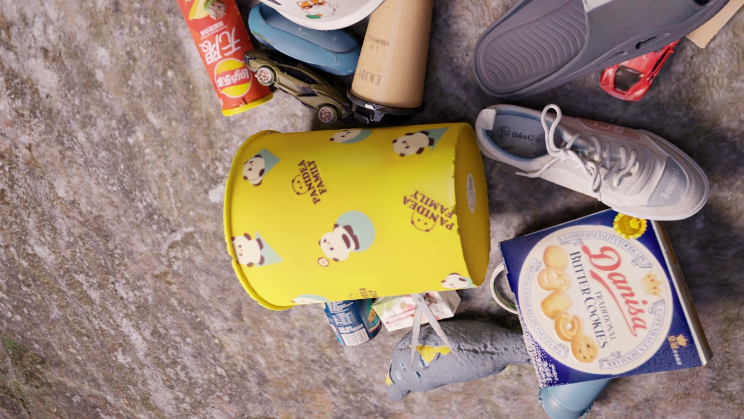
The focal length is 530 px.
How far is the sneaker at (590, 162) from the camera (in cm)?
54.6
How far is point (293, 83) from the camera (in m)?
0.633
